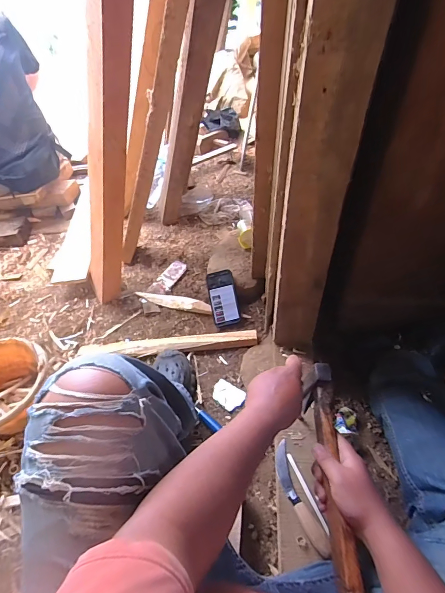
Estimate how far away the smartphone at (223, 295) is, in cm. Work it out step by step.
Opposite edges: (217, 271), (228, 326)
Real size across the line of sight ≈ 17.0 cm
Apparent size = √((228 - 217)² + (326 - 271)²) = 56 px
Focal length ≈ 370 px
Distance from the camera = focal length · real size / apparent size = 370 · 17.0 / 56 = 112.3 cm
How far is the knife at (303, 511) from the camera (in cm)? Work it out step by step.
Opposite edges: (276, 448), (329, 558)
Real size across the line of sight ≈ 23.0 cm
Apparent size = √((329 - 276)² + (558 - 448)²) = 122 px
Distance from the camera = focal length · real size / apparent size = 370 · 23.0 / 122 = 69.8 cm
